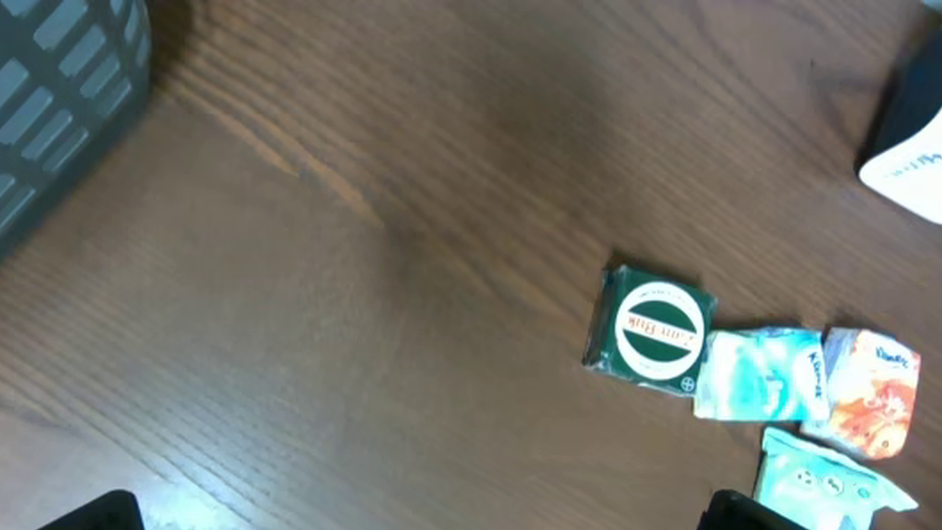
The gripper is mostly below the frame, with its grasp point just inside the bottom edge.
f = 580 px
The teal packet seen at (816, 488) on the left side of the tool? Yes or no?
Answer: No
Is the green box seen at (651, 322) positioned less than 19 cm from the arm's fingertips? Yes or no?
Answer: No
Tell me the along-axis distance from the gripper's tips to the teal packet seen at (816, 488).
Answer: 19.6 cm
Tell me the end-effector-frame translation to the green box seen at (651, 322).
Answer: 13.4 cm right / 7.4 cm down / 22.6 cm forward
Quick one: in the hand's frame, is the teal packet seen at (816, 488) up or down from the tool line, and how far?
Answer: 17.0 cm down
